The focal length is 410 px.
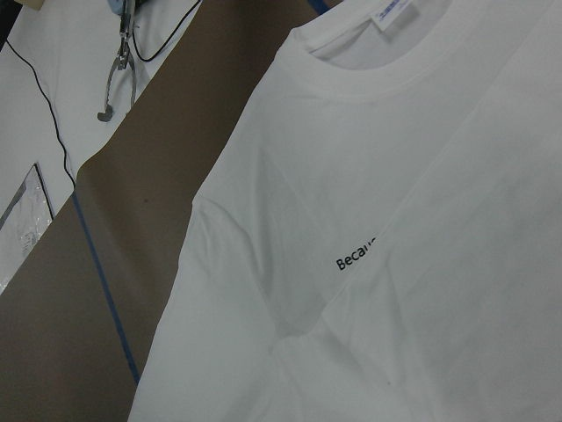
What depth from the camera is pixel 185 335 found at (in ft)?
1.359

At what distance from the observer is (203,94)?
1.409 ft

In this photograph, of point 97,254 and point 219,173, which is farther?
point 97,254

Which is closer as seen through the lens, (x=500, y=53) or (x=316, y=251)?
(x=500, y=53)

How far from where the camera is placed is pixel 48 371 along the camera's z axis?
56.7cm

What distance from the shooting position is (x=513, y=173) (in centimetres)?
25.5

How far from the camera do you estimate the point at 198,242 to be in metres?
0.415

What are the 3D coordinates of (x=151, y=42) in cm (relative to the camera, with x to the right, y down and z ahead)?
(-21.4, -27.4, 66.5)

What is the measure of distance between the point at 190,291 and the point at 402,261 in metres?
0.224

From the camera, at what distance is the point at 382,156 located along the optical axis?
308 mm

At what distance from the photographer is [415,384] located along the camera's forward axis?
28.0 centimetres

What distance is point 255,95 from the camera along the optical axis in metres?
0.385

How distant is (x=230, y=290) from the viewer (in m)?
0.385

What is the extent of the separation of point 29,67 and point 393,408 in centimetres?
103.9

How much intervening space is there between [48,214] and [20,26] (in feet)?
1.700

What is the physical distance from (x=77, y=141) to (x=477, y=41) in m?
0.725

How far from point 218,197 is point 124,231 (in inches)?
6.22

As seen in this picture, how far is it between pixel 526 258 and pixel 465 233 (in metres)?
0.038

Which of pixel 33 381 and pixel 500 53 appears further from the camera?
pixel 33 381

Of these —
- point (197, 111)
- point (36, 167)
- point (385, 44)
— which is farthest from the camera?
point (36, 167)

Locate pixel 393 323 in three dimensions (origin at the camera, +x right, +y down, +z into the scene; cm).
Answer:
(8.0, 8.1, 29.2)

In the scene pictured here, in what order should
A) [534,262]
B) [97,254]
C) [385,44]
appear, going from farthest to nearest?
1. [97,254]
2. [385,44]
3. [534,262]

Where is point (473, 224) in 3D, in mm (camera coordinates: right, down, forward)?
(125, 10, 266)
